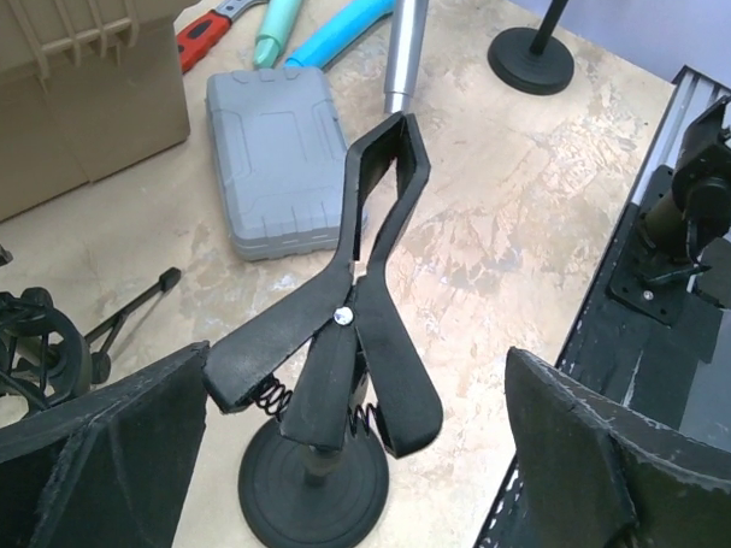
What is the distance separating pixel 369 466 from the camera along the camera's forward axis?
0.388 meters

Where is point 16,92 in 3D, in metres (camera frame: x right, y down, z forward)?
(-0.237, -0.124, 0.358)

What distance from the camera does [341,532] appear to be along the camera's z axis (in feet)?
1.198

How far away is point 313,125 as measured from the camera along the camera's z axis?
489 mm

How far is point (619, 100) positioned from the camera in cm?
63.2

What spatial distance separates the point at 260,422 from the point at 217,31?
43.7cm

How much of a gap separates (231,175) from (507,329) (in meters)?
0.280

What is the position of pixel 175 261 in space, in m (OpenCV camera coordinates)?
(-0.165, -0.011, 0.457)

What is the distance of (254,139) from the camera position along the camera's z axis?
473 mm

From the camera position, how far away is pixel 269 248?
451 mm

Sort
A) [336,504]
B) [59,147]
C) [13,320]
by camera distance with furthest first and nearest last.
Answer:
[59,147] > [336,504] > [13,320]

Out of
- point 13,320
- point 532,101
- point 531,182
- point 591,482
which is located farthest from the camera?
point 532,101

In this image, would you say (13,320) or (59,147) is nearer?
(13,320)

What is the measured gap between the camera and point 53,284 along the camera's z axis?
0.435m

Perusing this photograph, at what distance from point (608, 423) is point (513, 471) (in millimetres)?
347

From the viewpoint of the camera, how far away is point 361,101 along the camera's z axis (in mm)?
577

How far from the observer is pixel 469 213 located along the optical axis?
52.1 centimetres

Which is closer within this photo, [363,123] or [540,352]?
[540,352]

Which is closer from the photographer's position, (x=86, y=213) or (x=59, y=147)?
(x=59, y=147)

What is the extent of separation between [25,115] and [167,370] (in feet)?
1.154

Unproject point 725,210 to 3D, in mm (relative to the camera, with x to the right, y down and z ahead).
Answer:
(299, -53, 412)

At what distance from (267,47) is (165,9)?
0.852 feet

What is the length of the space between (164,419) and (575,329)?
42.9 centimetres
